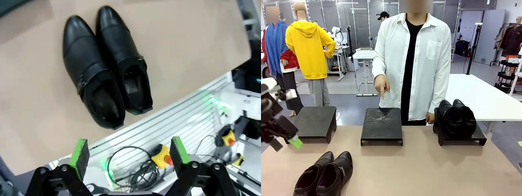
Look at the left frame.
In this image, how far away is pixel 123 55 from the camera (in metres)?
0.285

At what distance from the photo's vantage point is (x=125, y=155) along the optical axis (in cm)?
57.3

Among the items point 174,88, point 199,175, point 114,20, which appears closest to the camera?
point 199,175

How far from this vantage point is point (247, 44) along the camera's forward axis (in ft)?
1.927

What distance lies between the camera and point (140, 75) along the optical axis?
0.307 meters

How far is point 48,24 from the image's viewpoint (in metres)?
0.286

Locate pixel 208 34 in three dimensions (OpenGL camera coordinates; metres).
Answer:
(0.295, 0.249, -0.468)

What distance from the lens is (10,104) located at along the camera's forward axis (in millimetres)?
281

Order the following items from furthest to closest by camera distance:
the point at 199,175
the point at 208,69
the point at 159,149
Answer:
the point at 159,149 → the point at 208,69 → the point at 199,175

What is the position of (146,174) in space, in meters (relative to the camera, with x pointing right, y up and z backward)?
(0.075, -0.350, -0.636)

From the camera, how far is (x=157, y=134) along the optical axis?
2.004 feet

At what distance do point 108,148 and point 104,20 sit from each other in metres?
0.439

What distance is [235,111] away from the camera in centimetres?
63.7

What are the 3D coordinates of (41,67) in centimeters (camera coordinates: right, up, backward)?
(-20.9, 7.8, -30.1)

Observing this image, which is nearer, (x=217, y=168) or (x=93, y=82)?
(x=217, y=168)

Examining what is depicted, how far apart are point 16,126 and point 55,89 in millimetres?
148

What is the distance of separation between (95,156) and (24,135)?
0.289 metres

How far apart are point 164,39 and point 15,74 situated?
0.415 m

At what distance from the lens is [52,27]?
0.293 metres

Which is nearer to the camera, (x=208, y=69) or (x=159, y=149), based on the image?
(x=208, y=69)

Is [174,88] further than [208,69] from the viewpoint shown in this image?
No

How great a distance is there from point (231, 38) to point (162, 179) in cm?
75.9

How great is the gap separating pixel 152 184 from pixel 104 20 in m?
0.687
